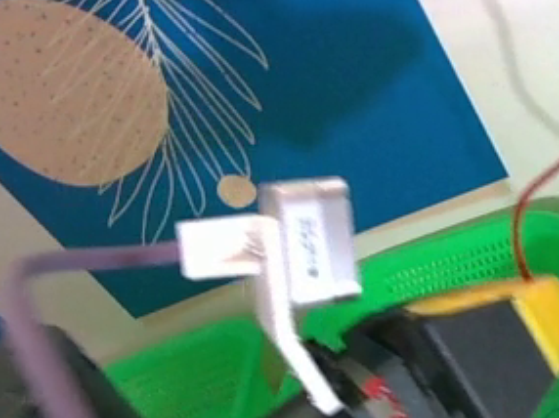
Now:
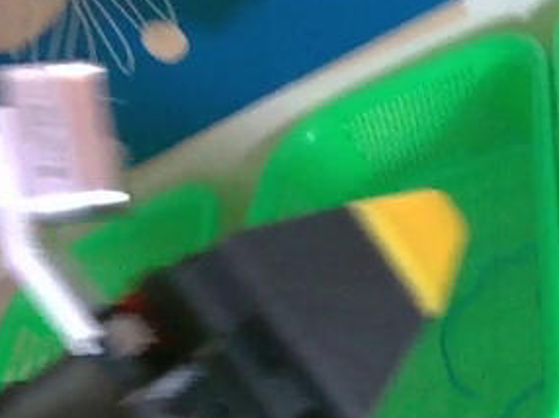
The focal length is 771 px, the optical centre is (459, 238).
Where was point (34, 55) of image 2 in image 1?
[118, 192]
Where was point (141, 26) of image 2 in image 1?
[219, 177]
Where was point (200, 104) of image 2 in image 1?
hidden
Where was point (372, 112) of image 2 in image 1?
[415, 270]
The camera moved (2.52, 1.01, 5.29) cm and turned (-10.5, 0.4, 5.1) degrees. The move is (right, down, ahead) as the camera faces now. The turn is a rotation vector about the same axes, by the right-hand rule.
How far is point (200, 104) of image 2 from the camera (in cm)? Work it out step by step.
In image 1: hidden, so can't triangulate
Depth by eye ≈ 66.3 cm
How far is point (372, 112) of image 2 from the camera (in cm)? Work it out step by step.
In image 1: (415, 270)
Lens distortion: small
Corrected for the turn = (415, 270) rotated by (10.5, -0.4, -5.1) degrees = (406, 132)
Disparity in x = 406 − 372 = 34 px
Pixels from centre = 406 − 459 = -53 px
Depth = (focal length × move right − pixels from centre × move ahead) / disparity = (771 × 2.52 − (-53) × 5.29) / 34 = (1942.92 − (-280.37)) / 34 = 2223.29 / 34 = 65.4 cm
